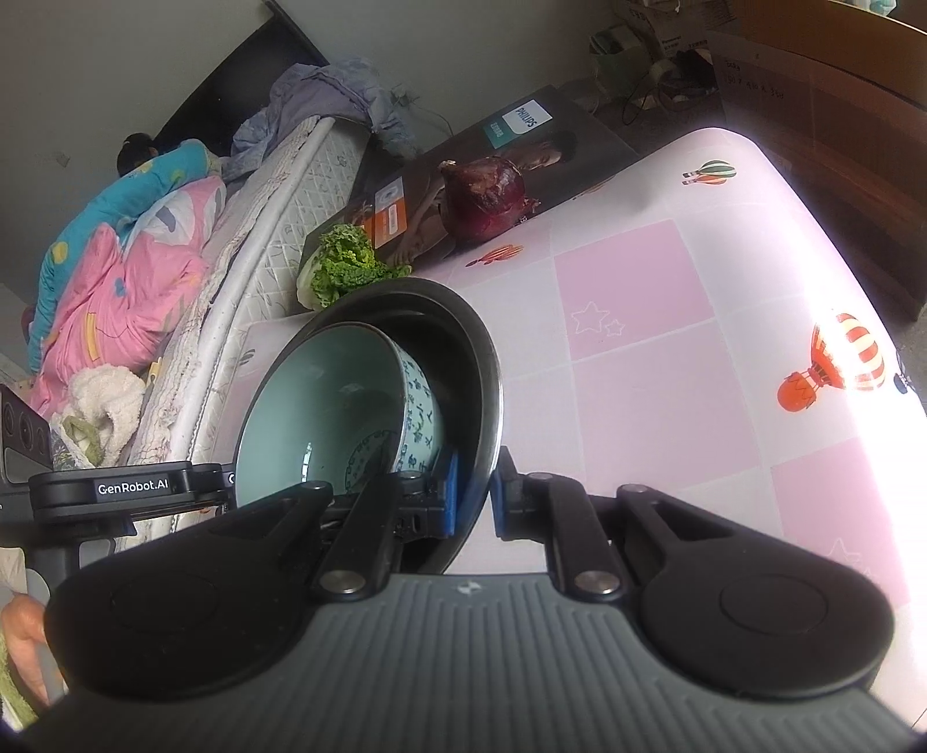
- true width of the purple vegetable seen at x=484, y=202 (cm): 9.1
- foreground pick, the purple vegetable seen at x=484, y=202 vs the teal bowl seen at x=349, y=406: teal bowl
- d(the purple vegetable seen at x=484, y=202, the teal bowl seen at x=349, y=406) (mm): 290
